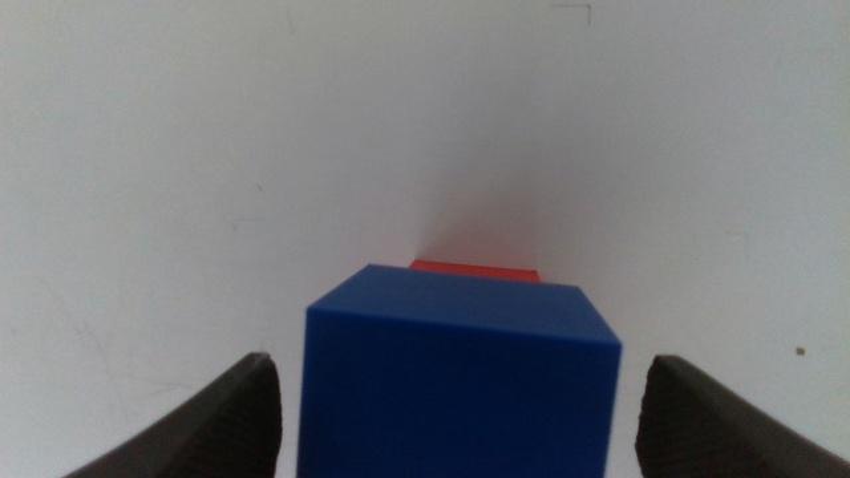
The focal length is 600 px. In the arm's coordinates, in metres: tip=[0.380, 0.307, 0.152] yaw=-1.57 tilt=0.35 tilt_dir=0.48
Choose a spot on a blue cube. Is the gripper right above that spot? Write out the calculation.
Blue cube: at (457, 379)
Going straight down, the gripper lands at: (468, 371)
Offset right in the picture ≈ -0.002 m
Offset up in the picture ≈ -0.002 m
Picture right, in the arm's axes = (cos(yaw), sin(yaw)) = (cos(-1.57), sin(-1.57)) = (0.001, -1.000)
Picture up, in the arm's axes = (-sin(yaw), cos(yaw)) = (1.000, 0.001)
Move = offset right × picture right + offset up × picture up = -0.002 × (0.001, -1.000) + (-0.002) × (1.000, 0.001) = (-0.002, 0.002) m
Target = tip + move = (0.380, 0.307) + (-0.002, 0.002) = (0.378, 0.309) m
Length of the move = √((-0.002)² + 0.002²) = 0.003 m
Lined up (within 0.02 m)? 0.003 < 0.02, so yes
